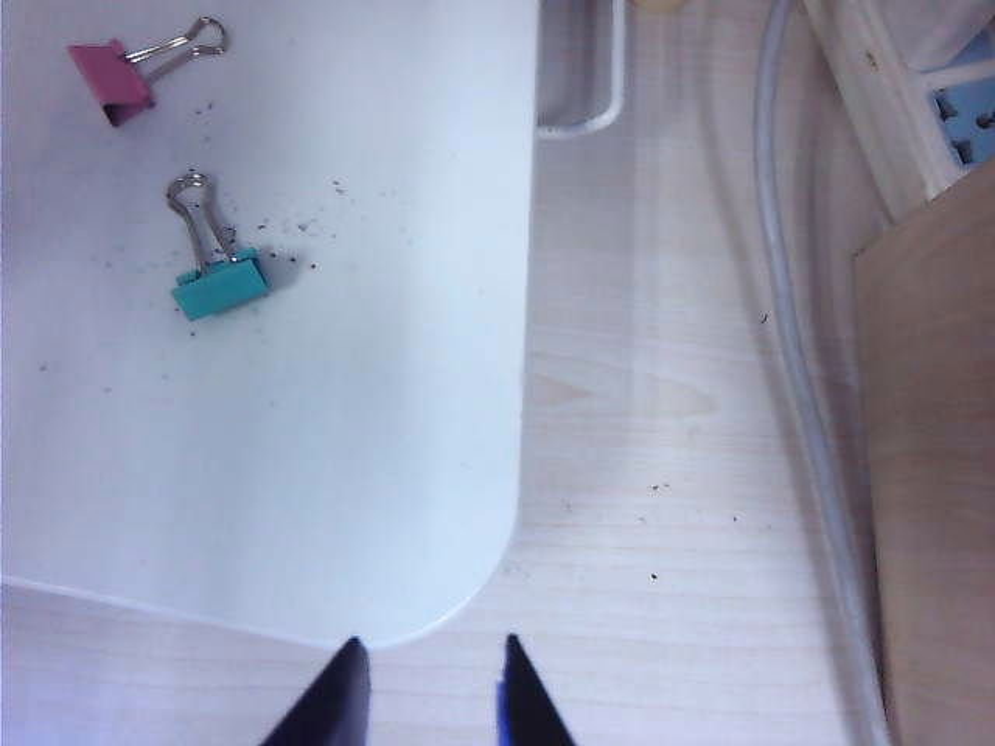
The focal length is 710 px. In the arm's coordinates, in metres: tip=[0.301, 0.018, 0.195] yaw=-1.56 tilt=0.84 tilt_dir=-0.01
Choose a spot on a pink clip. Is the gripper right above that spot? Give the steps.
Pink clip: at (109, 69)
Where the gripper would land: (468, 610)
Gap right in the picture ≈ -0.123 m
Gap up in the picture ≈ 0.167 m
Picture right, in the arm's axes = (cos(yaw), sin(yaw)) = (cos(-1.56), sin(-1.56)) = (0.011, -1.000)
Picture up, in the arm's axes = (-sin(yaw), cos(yaw)) = (1.000, 0.011)
Move = gap right × picture right + gap up × picture up = -0.123 × (0.011, -1.000) + 0.167 × (1.000, 0.011) = (0.166, 0.125) m
Target = tip + move = (0.301, 0.018) + (0.166, 0.125) = (0.467, 0.143) m
Length of the move = √(0.166² + 0.125²) = 0.208 m
Lined up (within 0.02 m)? 0.208 ≥ 0.02, so no
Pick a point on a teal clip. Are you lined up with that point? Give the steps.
Teal clip: at (226, 283)
Where the gripper would land: (468, 610)
Gap right in the picture ≈ -0.076 m
Gap up in the picture ≈ 0.093 m
Picture right, in the arm's axes = (cos(yaw), sin(yaw)) = (cos(-1.56), sin(-1.56)) = (0.011, -1.000)
Picture up, in the arm's axes = (-sin(yaw), cos(yaw)) = (1.000, 0.011)
Move = gap right × picture right + gap up × picture up = -0.076 × (0.011, -1.000) + 0.093 × (1.000, 0.011) = (0.092, 0.077) m
Target = tip + move = (0.301, 0.018) + (0.092, 0.077) = (0.393, 0.095) m
Length of the move = √(0.092² + 0.077²) = 0.120 m
Lined up (within 0.02 m)? 0.120 ≥ 0.02, so no
